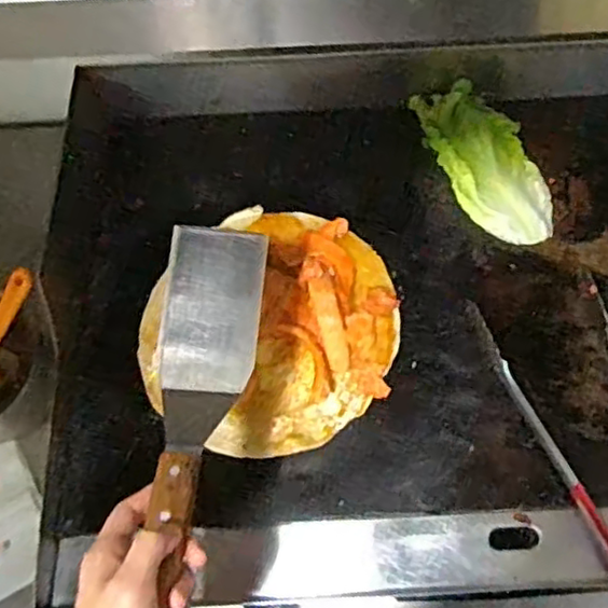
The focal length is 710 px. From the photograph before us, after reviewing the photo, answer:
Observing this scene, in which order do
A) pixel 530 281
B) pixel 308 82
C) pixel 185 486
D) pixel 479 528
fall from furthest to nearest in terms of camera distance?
pixel 308 82 > pixel 530 281 > pixel 479 528 > pixel 185 486

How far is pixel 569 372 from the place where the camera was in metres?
0.580

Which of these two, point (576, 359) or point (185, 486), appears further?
point (576, 359)

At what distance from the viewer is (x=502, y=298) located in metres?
0.613

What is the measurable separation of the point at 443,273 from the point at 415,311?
1.73 inches

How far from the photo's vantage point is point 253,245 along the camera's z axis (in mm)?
557

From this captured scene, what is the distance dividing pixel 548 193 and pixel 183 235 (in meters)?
0.321

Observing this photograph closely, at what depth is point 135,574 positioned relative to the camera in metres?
0.414

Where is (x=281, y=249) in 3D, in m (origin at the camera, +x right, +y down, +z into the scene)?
(-0.016, -0.048, 0.653)

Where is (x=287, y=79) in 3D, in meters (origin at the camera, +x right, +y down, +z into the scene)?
(-0.011, -0.208, 0.678)

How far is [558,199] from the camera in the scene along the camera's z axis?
630 mm

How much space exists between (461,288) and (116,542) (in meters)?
0.344

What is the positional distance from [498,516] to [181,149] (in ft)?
1.403

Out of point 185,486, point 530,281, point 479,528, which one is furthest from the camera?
point 530,281

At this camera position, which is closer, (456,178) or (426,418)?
(426,418)

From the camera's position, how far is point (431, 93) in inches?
26.55

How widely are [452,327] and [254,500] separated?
218mm

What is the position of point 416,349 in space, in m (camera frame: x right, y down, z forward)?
(0.099, 0.040, 0.607)

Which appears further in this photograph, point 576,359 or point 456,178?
point 456,178

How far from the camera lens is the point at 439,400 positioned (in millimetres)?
580

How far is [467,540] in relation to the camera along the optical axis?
544mm

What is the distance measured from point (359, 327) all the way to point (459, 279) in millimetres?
101

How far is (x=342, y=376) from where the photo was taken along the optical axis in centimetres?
60.5
